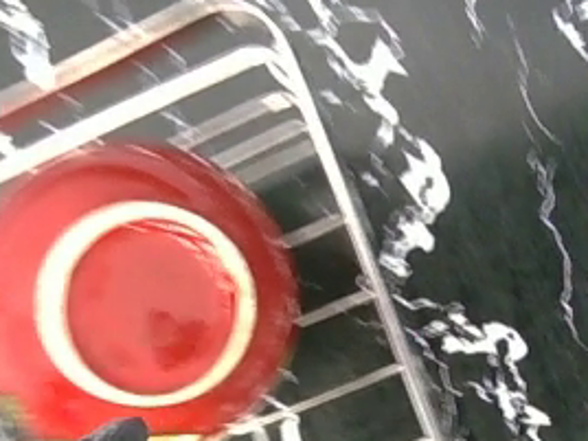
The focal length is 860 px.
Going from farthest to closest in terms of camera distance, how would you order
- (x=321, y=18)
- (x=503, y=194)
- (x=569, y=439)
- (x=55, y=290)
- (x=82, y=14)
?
1. (x=82, y=14)
2. (x=321, y=18)
3. (x=503, y=194)
4. (x=569, y=439)
5. (x=55, y=290)

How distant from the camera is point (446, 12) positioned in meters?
0.356

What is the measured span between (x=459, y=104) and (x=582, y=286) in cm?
8.8

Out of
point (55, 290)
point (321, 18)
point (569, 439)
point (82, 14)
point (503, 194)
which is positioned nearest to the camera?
point (55, 290)

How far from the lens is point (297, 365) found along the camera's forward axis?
0.355 meters

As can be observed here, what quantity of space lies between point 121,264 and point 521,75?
0.589 feet

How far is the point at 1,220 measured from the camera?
10.79 inches

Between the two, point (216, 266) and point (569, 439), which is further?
point (569, 439)

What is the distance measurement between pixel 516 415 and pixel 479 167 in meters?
0.099

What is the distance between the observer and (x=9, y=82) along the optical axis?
16.34 inches

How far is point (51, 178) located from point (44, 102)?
14.6 cm

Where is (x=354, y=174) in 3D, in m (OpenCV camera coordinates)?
(0.025, -0.018, 0.359)

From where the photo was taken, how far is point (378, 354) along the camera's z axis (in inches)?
13.58

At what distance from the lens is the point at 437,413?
33.4cm

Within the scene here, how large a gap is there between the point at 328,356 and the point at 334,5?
0.146 metres

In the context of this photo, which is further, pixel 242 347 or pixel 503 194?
pixel 503 194

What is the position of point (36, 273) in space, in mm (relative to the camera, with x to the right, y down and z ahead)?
(-73, 16, 252)

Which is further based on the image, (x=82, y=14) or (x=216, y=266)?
(x=82, y=14)

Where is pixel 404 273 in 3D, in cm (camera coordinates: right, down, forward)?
(4.5, 2.2, 34.7)

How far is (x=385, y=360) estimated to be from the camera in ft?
1.128

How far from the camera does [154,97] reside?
391 mm

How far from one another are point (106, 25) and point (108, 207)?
17.0 cm

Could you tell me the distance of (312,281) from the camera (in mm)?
358
